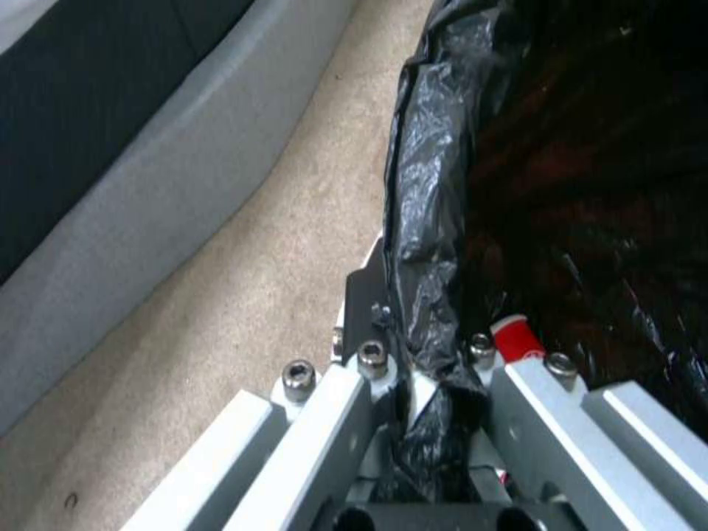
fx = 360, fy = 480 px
Please compare pixel (185,283) and pixel (314,39) and say which is nearer to the camera. Answer in a sentence.
Pixel (185,283) sits closer.

Is pixel (71,296) located more distant from the camera compared to pixel (316,77)? Yes or no?
no

Which is farther out, pixel (234,293) or pixel (57,63)? Answer in a sentence.
Pixel (234,293) is farther.

How far back from the lens is pixel (184,198)? Tell me briefly.
Depth: 52.3 cm.

